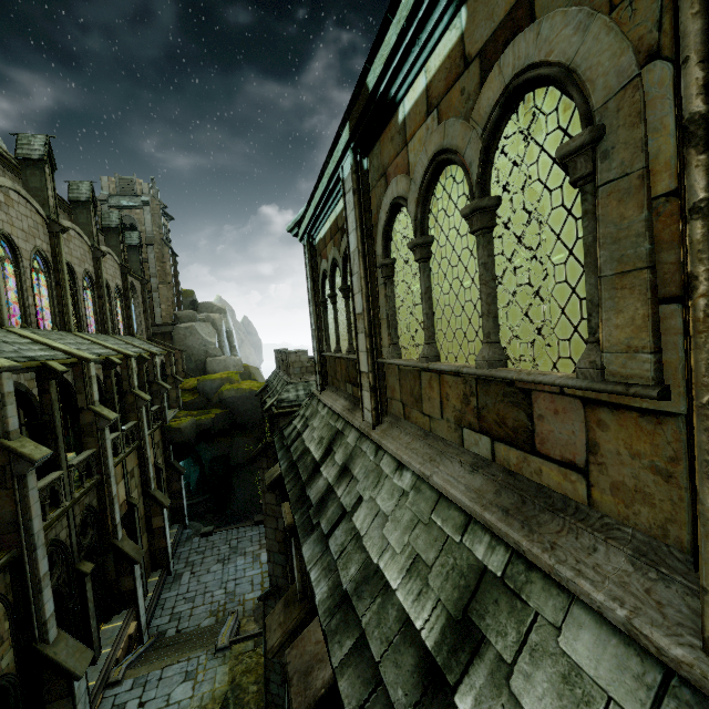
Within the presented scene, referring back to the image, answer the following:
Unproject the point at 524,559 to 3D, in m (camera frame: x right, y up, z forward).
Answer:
(1.03, -1.24, 2.14)

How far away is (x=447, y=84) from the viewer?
9.49 feet

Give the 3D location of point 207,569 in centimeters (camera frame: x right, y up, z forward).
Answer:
(-945, -1387, 2281)

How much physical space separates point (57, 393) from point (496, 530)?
16587mm

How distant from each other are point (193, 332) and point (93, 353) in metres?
23.6

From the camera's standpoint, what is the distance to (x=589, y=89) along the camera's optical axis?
1.76 m

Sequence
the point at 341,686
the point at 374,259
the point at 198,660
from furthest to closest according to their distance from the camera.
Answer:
1. the point at 198,660
2. the point at 374,259
3. the point at 341,686

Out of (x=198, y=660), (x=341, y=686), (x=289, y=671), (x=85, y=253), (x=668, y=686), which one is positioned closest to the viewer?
(x=668, y=686)

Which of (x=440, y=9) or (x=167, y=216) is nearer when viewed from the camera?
(x=440, y=9)

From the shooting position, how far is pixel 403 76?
3.38 meters

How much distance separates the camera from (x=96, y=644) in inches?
551

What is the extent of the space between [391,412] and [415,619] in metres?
2.48

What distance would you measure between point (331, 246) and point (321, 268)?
1080 mm

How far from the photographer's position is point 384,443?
14.4ft

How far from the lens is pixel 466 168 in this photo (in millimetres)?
2752

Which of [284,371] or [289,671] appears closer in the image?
[289,671]

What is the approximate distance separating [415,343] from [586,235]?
9.20 feet

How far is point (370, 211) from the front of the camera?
187 inches

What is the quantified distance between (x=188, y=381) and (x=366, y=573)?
38682 mm

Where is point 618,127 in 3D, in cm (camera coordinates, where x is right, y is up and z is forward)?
(123, 105, 165)

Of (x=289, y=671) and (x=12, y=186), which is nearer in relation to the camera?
(x=289, y=671)

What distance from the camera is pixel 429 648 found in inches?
93.4

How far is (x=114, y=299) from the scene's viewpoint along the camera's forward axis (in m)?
29.7
